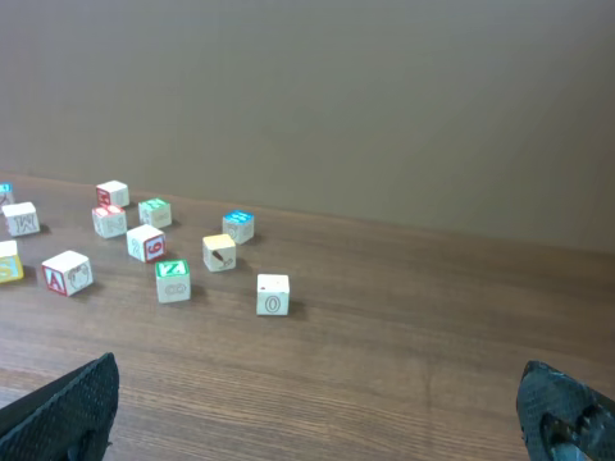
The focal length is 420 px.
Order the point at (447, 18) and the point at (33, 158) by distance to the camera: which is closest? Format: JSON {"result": "point at (447, 18)"}
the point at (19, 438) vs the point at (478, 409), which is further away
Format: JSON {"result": "point at (478, 409)"}
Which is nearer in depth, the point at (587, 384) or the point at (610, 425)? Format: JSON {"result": "point at (610, 425)"}
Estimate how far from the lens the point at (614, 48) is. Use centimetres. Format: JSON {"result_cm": 48.9}
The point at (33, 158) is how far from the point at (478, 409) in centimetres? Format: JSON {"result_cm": 71.7}
